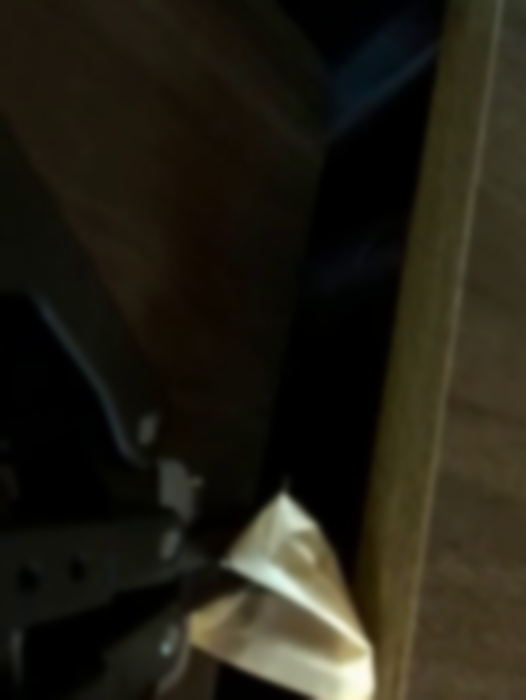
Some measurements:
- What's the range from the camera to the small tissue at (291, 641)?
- About 14.3 centimeters.
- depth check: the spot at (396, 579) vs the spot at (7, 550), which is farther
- The spot at (396, 579).
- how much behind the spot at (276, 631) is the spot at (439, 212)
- About 2.6 centimeters.
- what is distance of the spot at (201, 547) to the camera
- About 13.8 centimeters.
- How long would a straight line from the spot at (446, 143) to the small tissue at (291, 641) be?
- About 10.8 centimeters.
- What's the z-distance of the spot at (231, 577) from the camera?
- About 14.6 centimeters.
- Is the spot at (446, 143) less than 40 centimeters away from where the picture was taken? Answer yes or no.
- Yes.
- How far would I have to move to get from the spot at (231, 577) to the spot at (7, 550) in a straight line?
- About 6.9 centimeters.
